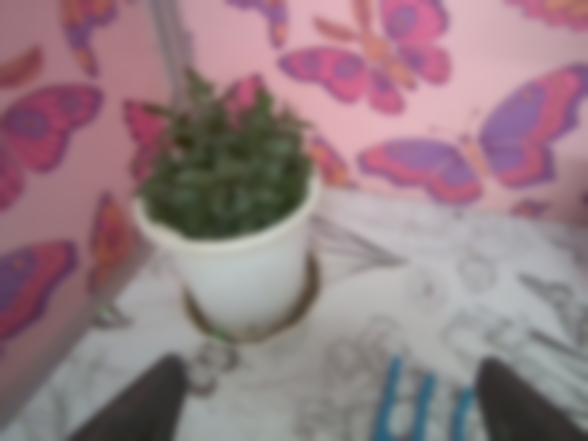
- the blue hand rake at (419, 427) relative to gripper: Right by 0.076 m, then down by 0.194 m, then forward by 0.089 m.
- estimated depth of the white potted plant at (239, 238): 0.228 m.
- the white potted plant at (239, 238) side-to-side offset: Left by 0.071 m.
